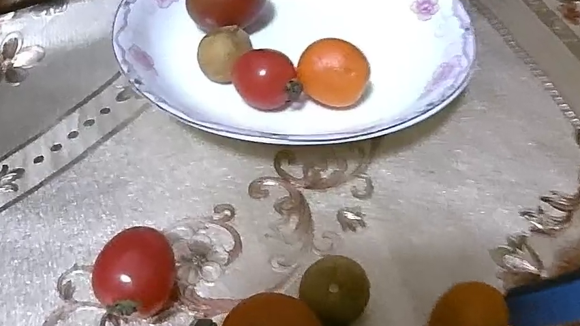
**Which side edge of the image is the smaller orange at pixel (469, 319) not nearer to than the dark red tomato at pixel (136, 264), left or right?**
left

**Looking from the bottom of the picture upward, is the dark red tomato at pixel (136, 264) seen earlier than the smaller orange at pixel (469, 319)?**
no

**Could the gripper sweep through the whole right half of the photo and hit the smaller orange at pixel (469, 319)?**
yes

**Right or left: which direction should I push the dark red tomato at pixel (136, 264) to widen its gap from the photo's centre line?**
left

